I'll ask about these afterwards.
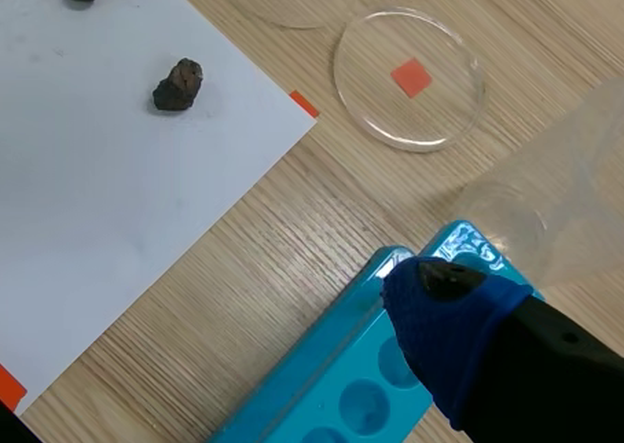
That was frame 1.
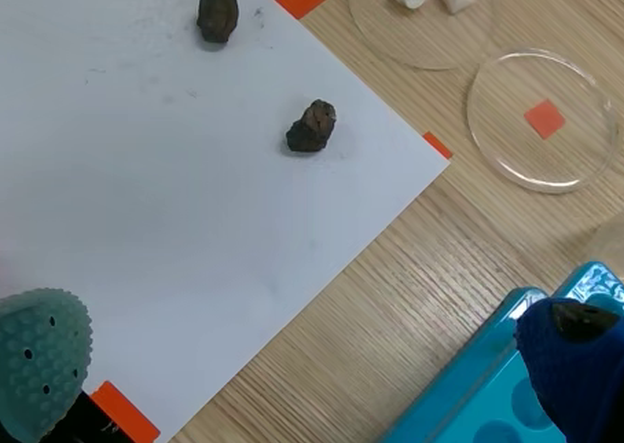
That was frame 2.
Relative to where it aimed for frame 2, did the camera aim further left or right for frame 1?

right

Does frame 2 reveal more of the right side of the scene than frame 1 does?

no

